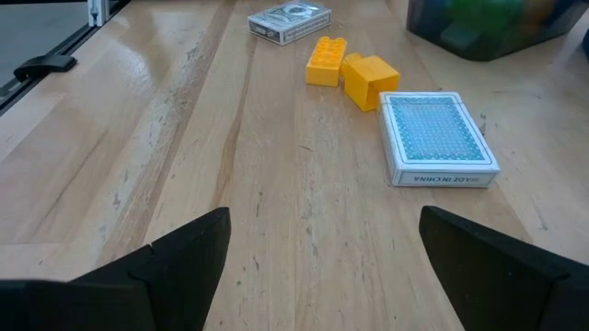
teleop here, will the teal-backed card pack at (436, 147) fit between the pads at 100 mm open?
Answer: Yes
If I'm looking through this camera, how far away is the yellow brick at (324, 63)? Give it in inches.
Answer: 11.4 in
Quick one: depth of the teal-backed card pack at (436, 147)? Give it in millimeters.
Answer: 207 mm
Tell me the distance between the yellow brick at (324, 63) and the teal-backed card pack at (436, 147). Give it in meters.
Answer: 0.139 m
